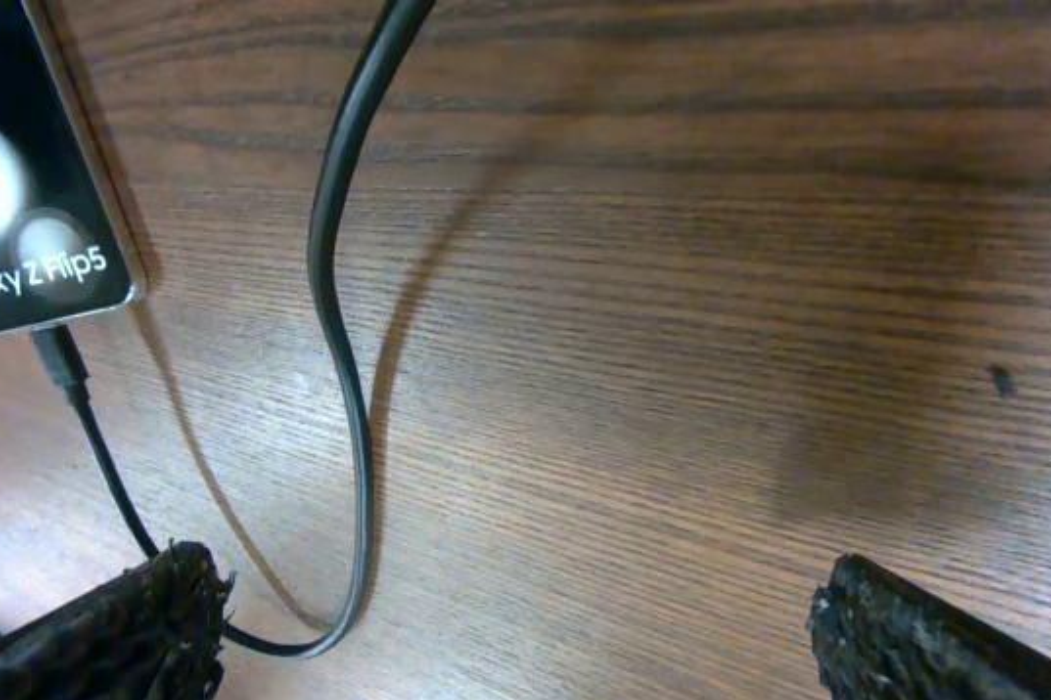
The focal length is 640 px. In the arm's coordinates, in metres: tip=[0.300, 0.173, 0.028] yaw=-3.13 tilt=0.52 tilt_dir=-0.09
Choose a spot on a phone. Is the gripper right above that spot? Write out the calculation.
Phone: pixel (20, 255)
Going straight down, the gripper lands at: (622, 465)
Gap right in the image: about -0.189 m
Gap up in the image: about 0.023 m
Image right, in the arm's axes = (cos(yaw), sin(yaw)) = (cos(-3.13), sin(-3.13)) = (-1.000, -0.012)
Image up, in the arm's axes = (-sin(yaw), cos(yaw)) = (0.012, -1.000)
Move = gap right * image right + gap up * image up = -0.189 * (-1.000, -0.012) + 0.023 * (0.012, -1.000) = (0.189, -0.021) m
Target = tip + move = (0.300, 0.173) + (0.189, -0.021) = (0.489, 0.152) m
Length of the move = sqrt(0.189^2 + (-0.021)^2) = 0.190 m
Lined up (within 0.02 m)? 0.190 >= 0.02, so no
